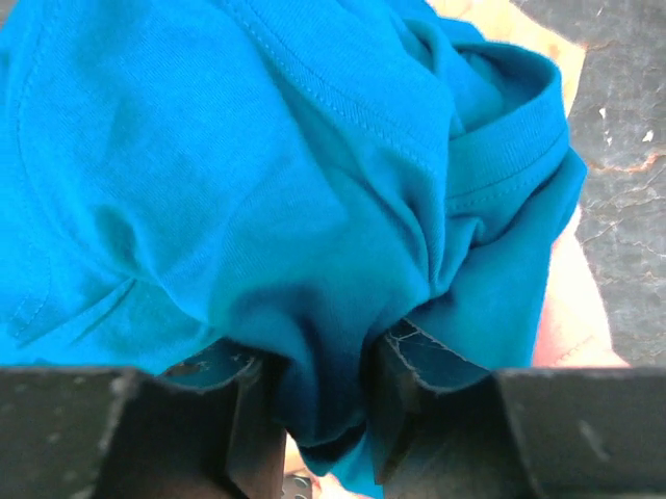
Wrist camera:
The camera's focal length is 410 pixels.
How far back from the lens is pixel (553, 213)? (Unit: cm) Return JSON. Answer: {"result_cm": 13.5}
Depth of pixel (417, 236) from the viewer? (Unit: cm) Return JSON. Answer: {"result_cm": 10.6}
how far between pixel (373, 250) and pixel (310, 204)
(Unit: cm) Return JSON. Answer: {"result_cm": 1.9}
How much distance lies between pixel (553, 213) and pixel (507, 307), point to point? (Unit: cm) Return JSON. Answer: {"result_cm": 3.6}
Let me check the distance from pixel (237, 266) to pixel (97, 46). (Unit: cm) Return JSON. Answer: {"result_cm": 6.2}
Can you tell if pixel (507, 307) is closer to the camera than pixel (310, 204)? Return JSON. Answer: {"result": false}
